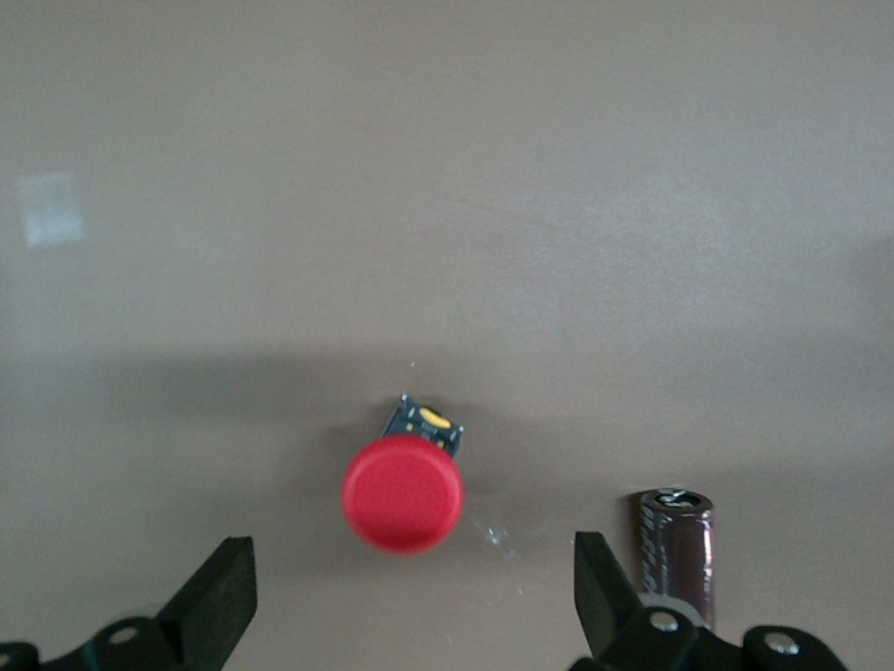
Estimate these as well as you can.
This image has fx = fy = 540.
The along-axis distance from the fingertips to the capacitor works out to 7 cm.
Viewed through the wrist-mounted camera, the capacitor is displaced vertically from the gripper's boresight by 3 cm down.
The separation between the fingertips and the red button measures 2 cm.
The left/right displacement of the capacitor relative to the tool tip is 11 cm right.
